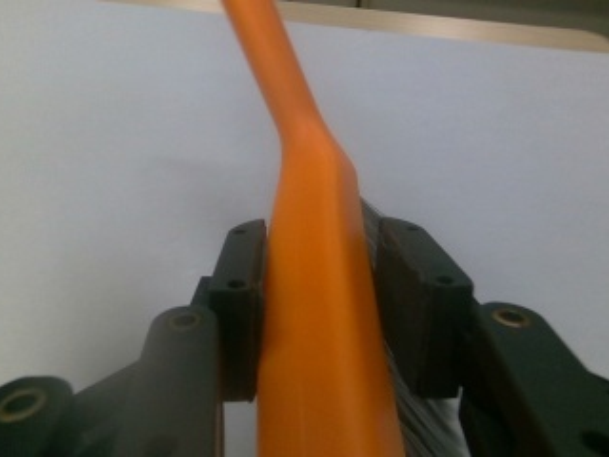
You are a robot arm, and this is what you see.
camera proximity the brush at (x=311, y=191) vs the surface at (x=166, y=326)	the surface at (x=166, y=326)
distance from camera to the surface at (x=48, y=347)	14.0 cm
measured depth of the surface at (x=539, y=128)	23.8 cm
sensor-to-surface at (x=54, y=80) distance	26.5 cm
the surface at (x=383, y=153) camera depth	22.0 cm
